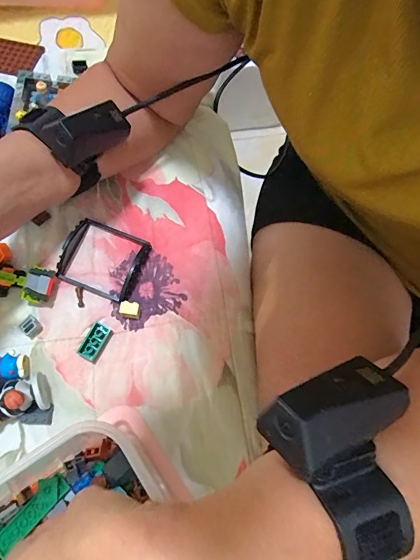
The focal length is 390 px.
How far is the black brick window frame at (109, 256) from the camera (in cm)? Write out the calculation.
Endpoints: (63, 245), (139, 275)
Physical size: about 7.5 cm
Size in the image = sqrt((139 - 63)^2 + (275 - 245)^2) = 82 px
Distance from the camera = focal length * physical size / size in the image = 390 * 7.5 / 82 = 35.7 cm
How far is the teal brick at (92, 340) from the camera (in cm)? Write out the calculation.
Endpoints: (105, 324), (84, 359)
Physical size: about 3.5 cm
Size in the image = sqrt((105 - 84)^2 + (359 - 324)^2) = 41 px
Distance from the camera = focal length * physical size / size in the image = 390 * 3.5 / 41 = 33.3 cm
